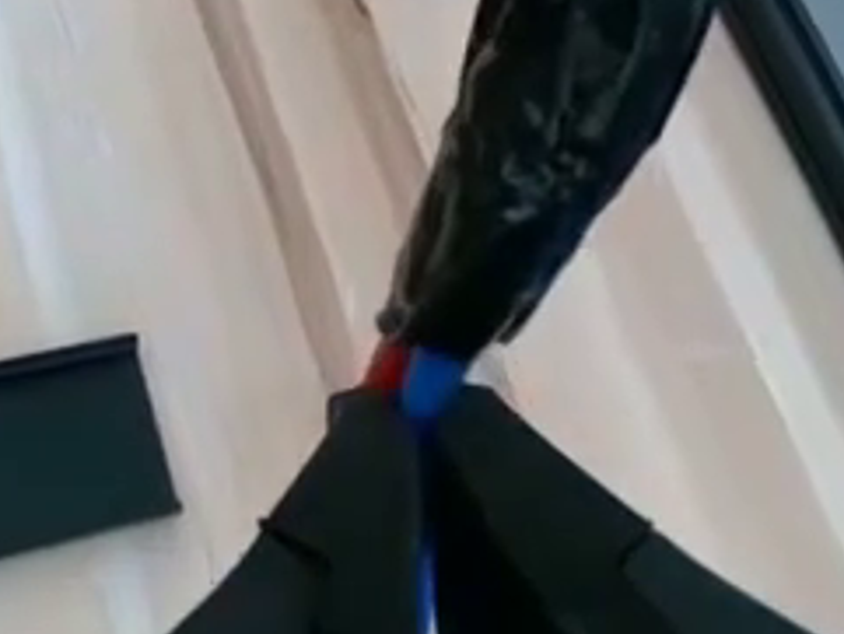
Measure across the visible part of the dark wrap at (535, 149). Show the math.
Actual size ≈ 1.6 cm
Opposite edges: (447, 121), (624, 177)
Size in the image = √((624 − 447)² + (177 − 121)²) = 186 px
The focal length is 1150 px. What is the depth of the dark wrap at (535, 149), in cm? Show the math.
Distance = focal length × actual size ÷ size in the image = 1150 × 1.6 ÷ 186 = 9.9 cm
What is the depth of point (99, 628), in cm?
28.6
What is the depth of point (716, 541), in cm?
33.7
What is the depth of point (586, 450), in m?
0.339
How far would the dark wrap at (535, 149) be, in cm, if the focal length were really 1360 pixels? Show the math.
Distance = focal length × actual size ÷ size in the image = 1360 × 1.6 ÷ 186 = 11.7 cm
